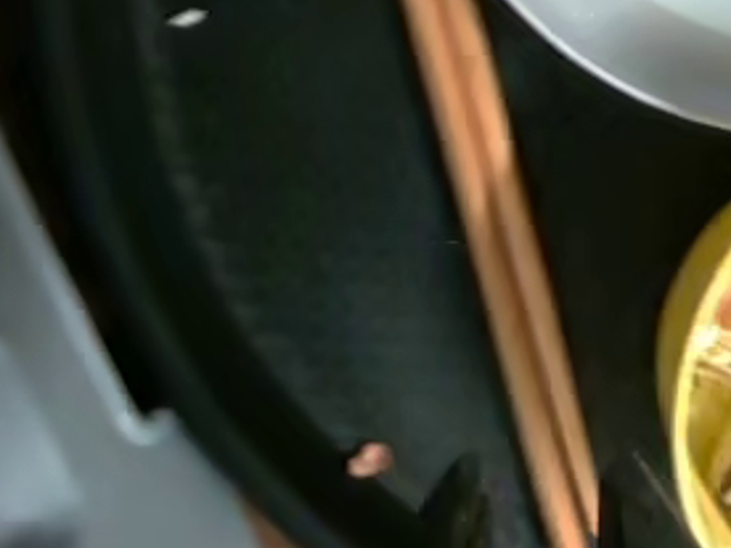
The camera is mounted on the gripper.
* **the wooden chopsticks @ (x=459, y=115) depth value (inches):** 8
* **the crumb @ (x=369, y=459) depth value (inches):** 8
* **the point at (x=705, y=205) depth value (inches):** 8
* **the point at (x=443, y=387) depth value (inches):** 8
